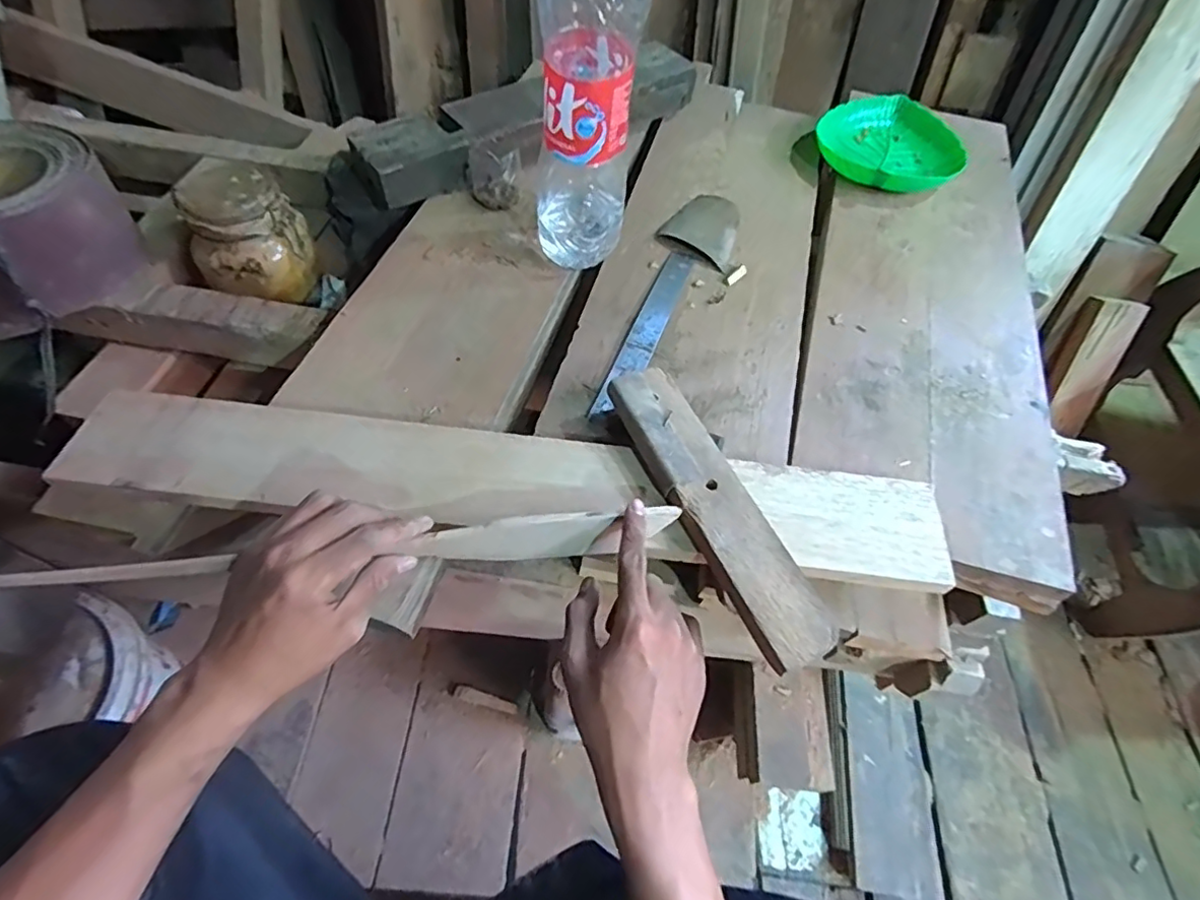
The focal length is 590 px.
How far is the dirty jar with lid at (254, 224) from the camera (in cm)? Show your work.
Endpoints: (175, 184), (307, 298)
Physical size ≈ 19.2 cm
Size in the image = sqrt((307 - 175)^2 + (298 - 184)^2) = 174 px
Depth = focal length * physical size / size in the image = 590 * 19.2 / 174 = 65.1 cm
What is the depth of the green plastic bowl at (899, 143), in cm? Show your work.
Endpoints: (817, 146), (963, 146)
Physical size ≈ 19.0 cm
Size in the image = 963 - 817 = 146 px
Depth = focal length * physical size / size in the image = 590 * 19.0 / 146 = 76.8 cm
